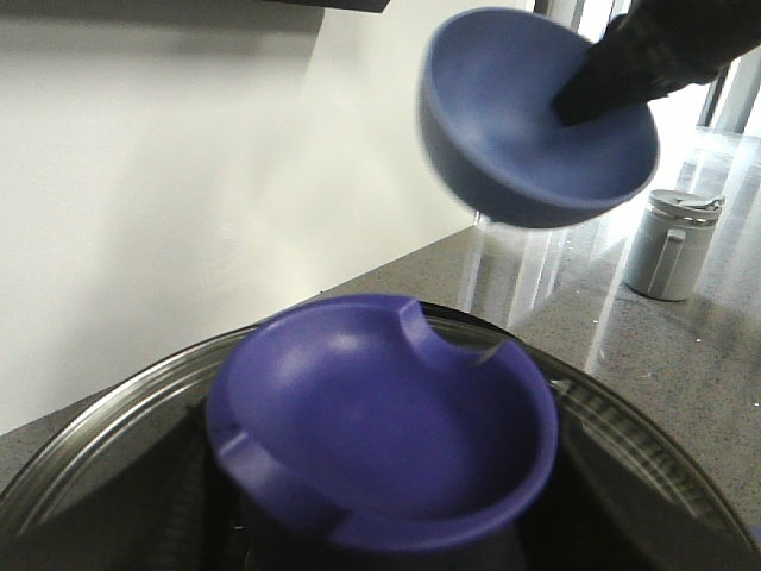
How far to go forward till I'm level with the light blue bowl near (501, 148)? Something like 29.5 centimeters.
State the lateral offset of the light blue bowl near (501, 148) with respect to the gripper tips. About 8.5 centimeters to the right.
